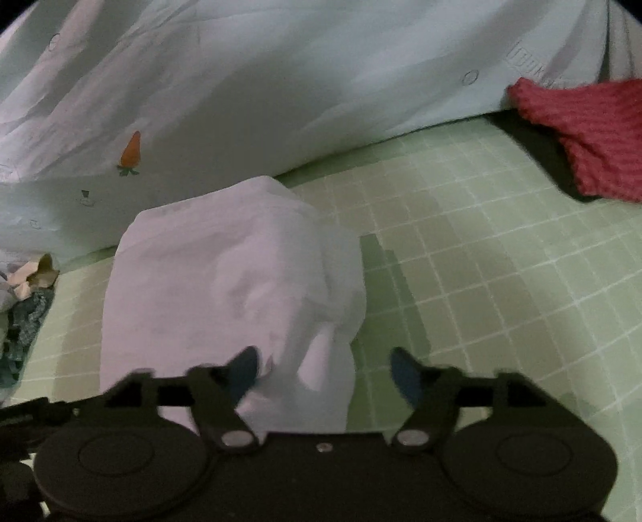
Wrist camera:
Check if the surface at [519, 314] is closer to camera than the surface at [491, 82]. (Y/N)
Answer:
Y
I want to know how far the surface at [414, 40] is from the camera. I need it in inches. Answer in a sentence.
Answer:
The surface at [414, 40] sits about 9.5 inches away.
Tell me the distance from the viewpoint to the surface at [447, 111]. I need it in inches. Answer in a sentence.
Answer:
The surface at [447, 111] sits about 12.9 inches away.
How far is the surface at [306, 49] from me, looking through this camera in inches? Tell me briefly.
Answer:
Estimated at 9.6 inches.
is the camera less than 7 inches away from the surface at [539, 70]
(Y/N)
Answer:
N
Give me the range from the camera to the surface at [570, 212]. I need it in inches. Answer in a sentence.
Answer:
I'd estimate 9.0 inches.
